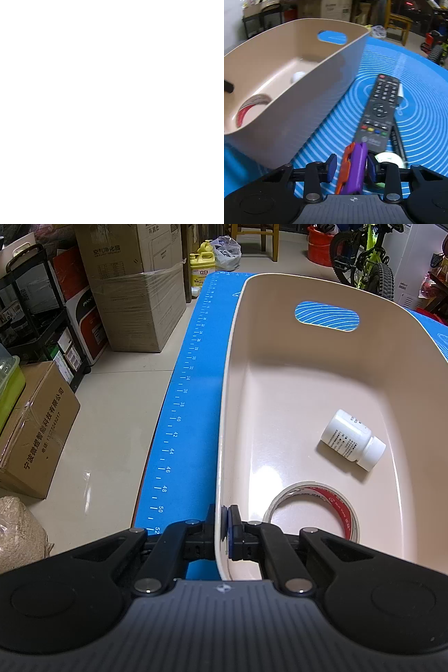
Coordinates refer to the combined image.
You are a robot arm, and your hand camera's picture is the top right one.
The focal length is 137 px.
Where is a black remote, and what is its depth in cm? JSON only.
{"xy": [378, 111], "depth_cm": 21.8}
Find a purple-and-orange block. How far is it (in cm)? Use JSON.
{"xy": [357, 162], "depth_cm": 13.1}
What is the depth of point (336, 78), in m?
0.175
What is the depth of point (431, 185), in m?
0.060
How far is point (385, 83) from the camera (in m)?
0.249
